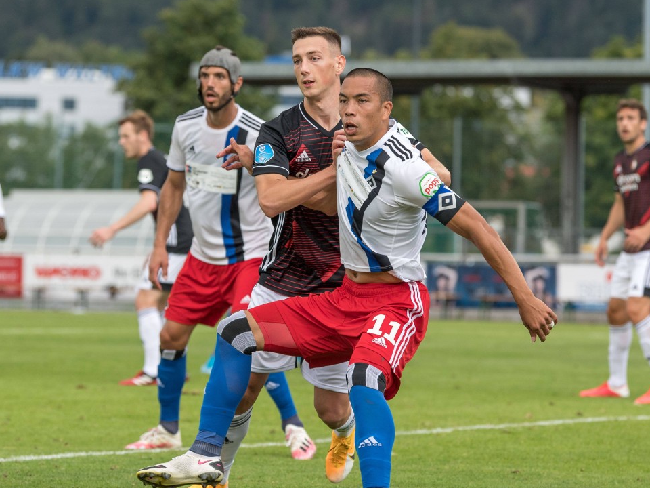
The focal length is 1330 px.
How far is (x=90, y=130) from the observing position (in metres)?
39.9

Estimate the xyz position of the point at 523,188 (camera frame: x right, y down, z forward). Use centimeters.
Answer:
(666, -185, 4451)

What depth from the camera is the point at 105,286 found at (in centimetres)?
3092

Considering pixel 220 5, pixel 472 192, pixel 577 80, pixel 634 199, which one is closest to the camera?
pixel 634 199

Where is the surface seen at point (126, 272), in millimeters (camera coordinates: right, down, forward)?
(-4604, 669, 30800)

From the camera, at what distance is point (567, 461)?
7981 mm

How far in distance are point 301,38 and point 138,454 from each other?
9.30 ft

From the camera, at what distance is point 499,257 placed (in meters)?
5.63

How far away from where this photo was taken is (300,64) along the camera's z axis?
6.64 m

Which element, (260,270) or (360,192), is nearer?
(360,192)

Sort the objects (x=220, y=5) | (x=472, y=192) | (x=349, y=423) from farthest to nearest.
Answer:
1. (x=220, y=5)
2. (x=472, y=192)
3. (x=349, y=423)

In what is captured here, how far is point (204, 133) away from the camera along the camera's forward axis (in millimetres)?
8137

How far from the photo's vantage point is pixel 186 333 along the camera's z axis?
8.31m

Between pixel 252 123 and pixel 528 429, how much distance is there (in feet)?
10.3

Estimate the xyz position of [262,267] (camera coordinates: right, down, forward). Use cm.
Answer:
(-33, 12, 693)

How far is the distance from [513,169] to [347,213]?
39.3m

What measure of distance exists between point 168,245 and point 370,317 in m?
5.66

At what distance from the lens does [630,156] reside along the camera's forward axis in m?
12.1

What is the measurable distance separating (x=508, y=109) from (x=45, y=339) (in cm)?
6257

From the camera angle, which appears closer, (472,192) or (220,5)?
(472,192)

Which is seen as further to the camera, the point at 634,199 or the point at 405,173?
the point at 634,199

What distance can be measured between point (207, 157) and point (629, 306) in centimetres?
523

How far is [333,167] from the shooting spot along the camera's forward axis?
6.01m
